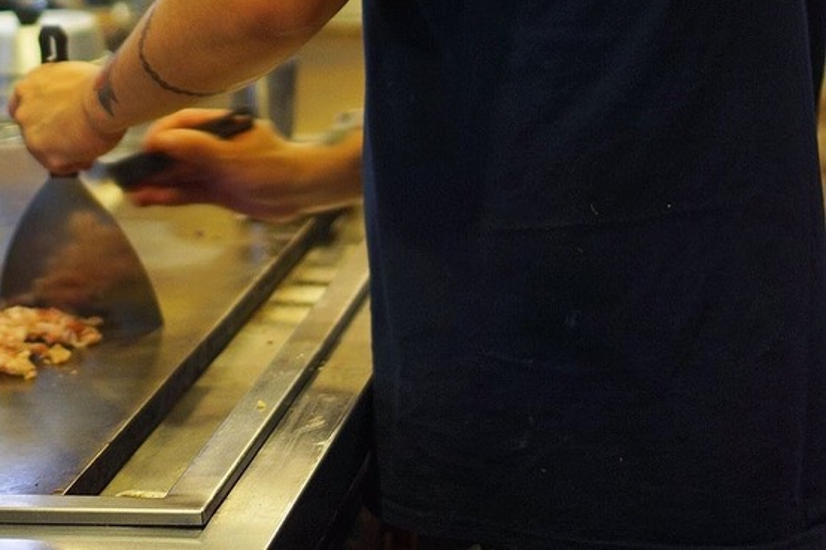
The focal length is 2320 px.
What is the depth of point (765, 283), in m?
1.726
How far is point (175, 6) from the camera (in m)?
1.734
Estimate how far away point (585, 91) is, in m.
1.686
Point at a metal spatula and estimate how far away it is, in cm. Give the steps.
Position in the image: (76, 252)
Edges: (41, 32), (106, 333)
Apparent size = √((106 − 41)² + (333 − 32)²) = 308 px
Real size ≈ 26.8 cm
Distance = focal length × real size / apparent size = 2320 × 26.8 / 308 = 201.9 cm
